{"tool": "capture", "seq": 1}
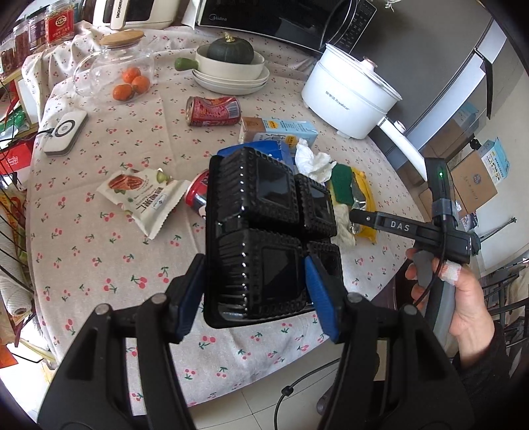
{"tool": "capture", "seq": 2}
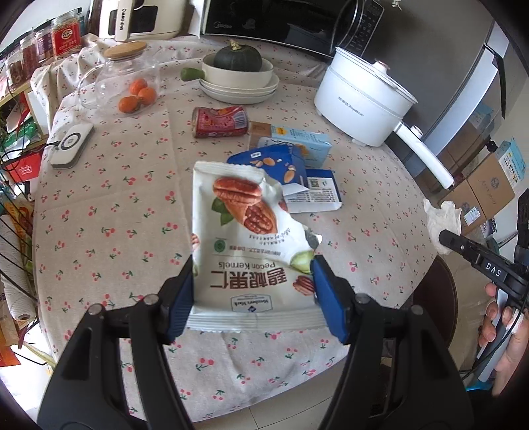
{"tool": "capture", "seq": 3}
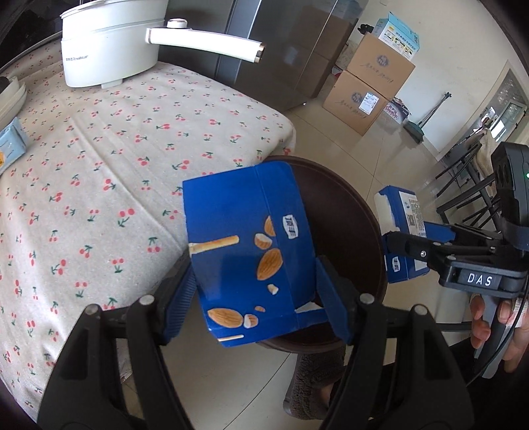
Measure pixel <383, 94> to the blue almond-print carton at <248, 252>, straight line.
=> Around 49.2 in
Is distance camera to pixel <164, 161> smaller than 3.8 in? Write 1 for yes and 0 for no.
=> 0
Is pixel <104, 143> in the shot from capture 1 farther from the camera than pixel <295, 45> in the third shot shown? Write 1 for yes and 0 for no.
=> 0
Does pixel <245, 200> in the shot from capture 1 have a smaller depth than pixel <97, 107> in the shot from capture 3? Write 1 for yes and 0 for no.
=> 1
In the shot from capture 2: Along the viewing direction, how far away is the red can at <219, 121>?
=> Around 11.3 in
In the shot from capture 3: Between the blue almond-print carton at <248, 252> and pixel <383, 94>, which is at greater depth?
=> Pixel <383, 94>
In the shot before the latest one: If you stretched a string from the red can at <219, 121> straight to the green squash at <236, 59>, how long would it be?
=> Around 6.2 in
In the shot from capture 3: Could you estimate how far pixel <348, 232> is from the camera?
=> Around 12.6 in
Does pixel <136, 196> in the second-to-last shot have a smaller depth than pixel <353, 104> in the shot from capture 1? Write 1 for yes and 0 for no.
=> 1
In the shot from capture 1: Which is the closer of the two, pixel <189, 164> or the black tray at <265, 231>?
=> The black tray at <265, 231>
